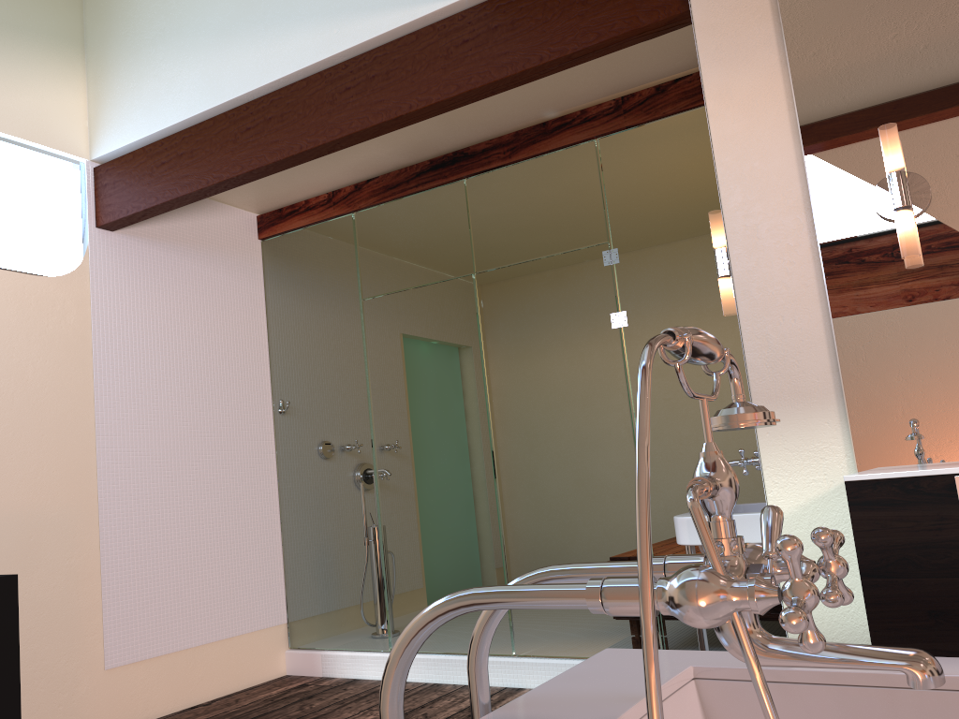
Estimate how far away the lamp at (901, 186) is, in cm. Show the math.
Opposite edges: (893, 122), (921, 266)
True size ≈ 35.7 cm
Size in pixels = √((921 - 893)² + (266 - 122)²) = 147 px
Focal length ≈ 830 px
Depth = focal length × true size / size in pixels = 830 × 35.7 / 147 = 201.6 cm
